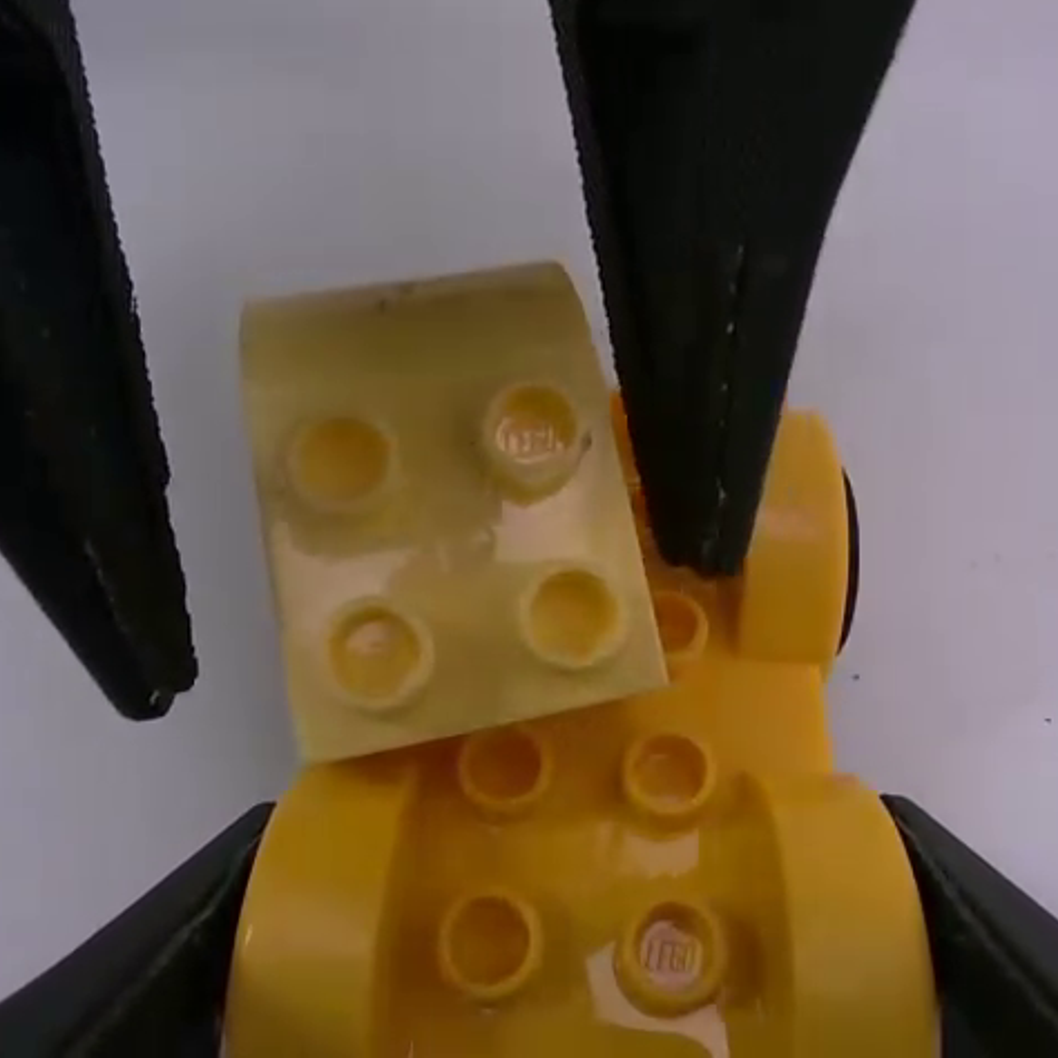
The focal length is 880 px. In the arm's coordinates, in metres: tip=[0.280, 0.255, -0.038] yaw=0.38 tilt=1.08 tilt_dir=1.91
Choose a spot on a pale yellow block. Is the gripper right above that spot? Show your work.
Pale yellow block: pixel (429, 572)
Where the gripper would land: (582, 853)
Error right in the image: about -0.016 m
Error up in the image: about 0.015 m
Image right, in the arm's axes = (cos(yaw), sin(yaw)) = (cos(0.38), sin(0.38)) = (0.929, 0.371)
Image up, in the arm's axes = (-sin(yaw), cos(yaw)) = (-0.371, 0.929)
Move = error right * image right + error up * image up = -0.016 * (0.929, 0.371) + 0.015 * (-0.371, 0.929) = (-0.020, 0.008) m
Target = tip + move = (0.280, 0.255) + (-0.020, 0.008) = (0.260, 0.263) m
Length of the move = sqrt((-0.020)^2 + 0.008^2) = 0.022 m
Lined up (within 0.02 m)? 0.022 >= 0.02, so no
